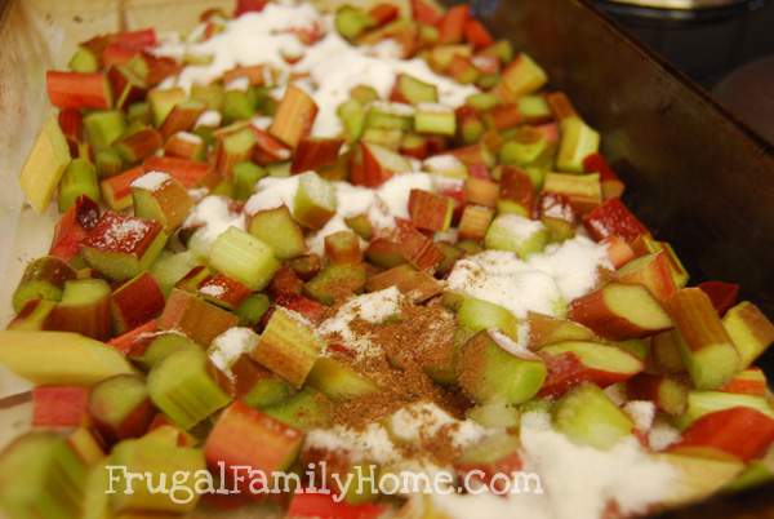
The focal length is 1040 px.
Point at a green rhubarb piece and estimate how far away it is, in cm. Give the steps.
Pixel: (44, 165)
Endpoints: (35, 211), (56, 118)
Size in pixels = √((56 − 35)² + (211 − 118)²) = 95 px
Physical size ≈ 3.2 cm
Distance = focal length × physical size ÷ size in pixels = 1040 × 3.2 ÷ 95 = 35.0 cm
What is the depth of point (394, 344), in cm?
29.3
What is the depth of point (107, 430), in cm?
26.5
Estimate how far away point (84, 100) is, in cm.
37.5
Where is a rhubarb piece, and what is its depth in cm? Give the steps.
Pixel: (621, 311)
Endpoints: (570, 307), (671, 319)
Size in pixels = √((671 − 570)² + (319 − 307)²) = 102 px
Physical size ≈ 2.9 cm
Distance = focal length × physical size ÷ size in pixels = 1040 × 2.9 ÷ 102 = 29.6 cm
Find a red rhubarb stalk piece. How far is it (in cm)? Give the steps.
Pixel: (79, 89)
Endpoints: (47, 85), (111, 96)
Size in pixels = √((111 − 47)² + (96 − 85)²) = 65 px
Physical size ≈ 2.4 cm
Distance = focal length × physical size ÷ size in pixels = 1040 × 2.4 ÷ 65 = 38.4 cm
